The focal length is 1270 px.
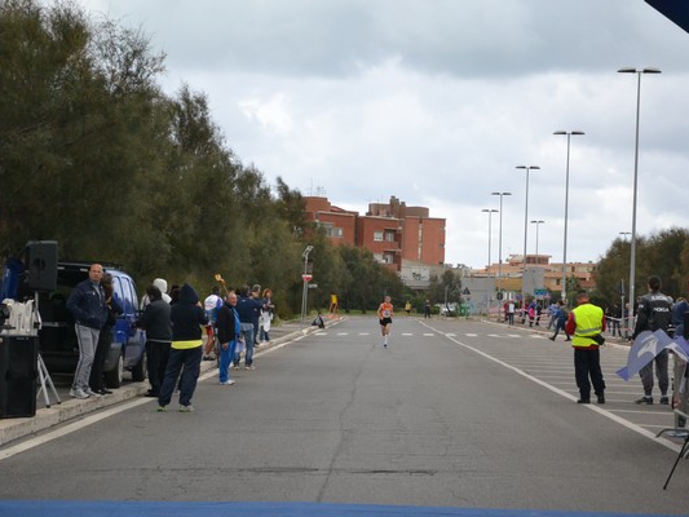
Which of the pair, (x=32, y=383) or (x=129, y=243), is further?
(x=129, y=243)

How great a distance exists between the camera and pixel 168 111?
124 feet

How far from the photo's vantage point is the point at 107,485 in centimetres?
1062

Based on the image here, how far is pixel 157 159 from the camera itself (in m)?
32.7

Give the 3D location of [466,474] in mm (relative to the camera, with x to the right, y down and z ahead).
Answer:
(1095, 1951, 11437)

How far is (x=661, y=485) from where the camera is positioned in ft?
36.6

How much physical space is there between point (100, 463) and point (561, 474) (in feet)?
14.2

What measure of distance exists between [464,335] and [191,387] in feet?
143

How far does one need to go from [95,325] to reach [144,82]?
550 inches

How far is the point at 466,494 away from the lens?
1032 centimetres

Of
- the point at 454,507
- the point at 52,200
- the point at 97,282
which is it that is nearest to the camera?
the point at 454,507

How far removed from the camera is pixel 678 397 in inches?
594

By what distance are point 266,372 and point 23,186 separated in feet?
21.1

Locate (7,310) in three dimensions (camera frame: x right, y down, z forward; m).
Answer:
(-4.02, 0.62, 15.05)

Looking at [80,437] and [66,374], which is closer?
[80,437]

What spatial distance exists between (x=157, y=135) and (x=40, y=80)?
8.45 m

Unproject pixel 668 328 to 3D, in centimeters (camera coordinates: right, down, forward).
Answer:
(491, 107, 1925)

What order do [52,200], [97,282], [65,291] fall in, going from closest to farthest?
[97,282] → [65,291] → [52,200]

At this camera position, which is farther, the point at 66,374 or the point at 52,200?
the point at 52,200

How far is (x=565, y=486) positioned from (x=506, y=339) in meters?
44.7

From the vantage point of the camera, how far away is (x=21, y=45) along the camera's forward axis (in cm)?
2581

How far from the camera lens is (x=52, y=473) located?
11.3 m

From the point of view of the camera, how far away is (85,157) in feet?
88.7
